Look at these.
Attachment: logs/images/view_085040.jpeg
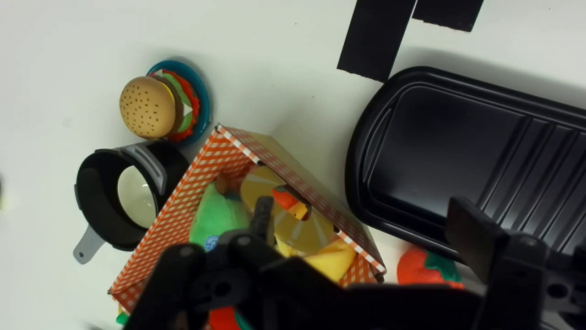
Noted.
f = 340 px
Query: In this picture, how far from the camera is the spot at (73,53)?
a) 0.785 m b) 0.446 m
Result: b
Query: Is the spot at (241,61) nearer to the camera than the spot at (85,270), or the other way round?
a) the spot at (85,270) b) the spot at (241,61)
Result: b
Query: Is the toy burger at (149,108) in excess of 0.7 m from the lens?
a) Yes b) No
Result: b
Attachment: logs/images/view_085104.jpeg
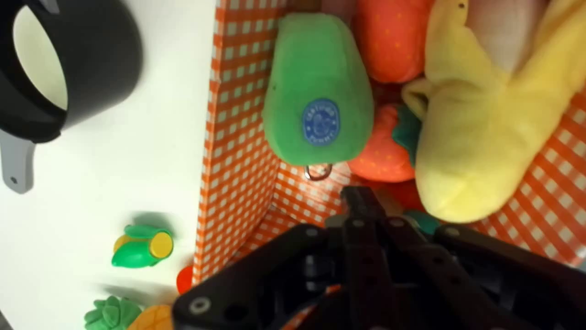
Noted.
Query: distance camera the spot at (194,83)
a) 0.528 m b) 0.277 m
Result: b
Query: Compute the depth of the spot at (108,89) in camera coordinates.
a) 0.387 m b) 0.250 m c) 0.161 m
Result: b
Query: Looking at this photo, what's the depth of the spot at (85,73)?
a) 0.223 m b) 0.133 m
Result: a
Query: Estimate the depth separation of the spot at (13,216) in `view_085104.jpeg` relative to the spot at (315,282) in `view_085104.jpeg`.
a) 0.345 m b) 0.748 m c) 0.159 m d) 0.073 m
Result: a
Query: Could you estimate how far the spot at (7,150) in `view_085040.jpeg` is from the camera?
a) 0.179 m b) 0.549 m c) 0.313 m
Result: b
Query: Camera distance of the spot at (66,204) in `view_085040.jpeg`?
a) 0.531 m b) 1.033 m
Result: a
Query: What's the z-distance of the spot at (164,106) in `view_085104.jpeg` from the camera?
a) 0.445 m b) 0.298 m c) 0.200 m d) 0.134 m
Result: b
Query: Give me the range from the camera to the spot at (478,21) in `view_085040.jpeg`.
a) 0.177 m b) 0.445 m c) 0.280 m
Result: c
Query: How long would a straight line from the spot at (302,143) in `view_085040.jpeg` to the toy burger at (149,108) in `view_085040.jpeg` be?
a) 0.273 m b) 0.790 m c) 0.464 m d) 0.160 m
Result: d
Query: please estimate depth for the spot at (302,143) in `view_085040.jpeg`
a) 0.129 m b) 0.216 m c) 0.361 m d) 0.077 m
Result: c
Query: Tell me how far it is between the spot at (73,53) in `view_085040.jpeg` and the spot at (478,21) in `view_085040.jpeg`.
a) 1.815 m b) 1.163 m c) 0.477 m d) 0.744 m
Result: c
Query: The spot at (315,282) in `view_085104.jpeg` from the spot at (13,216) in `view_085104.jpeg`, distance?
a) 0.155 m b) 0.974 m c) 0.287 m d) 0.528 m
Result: d
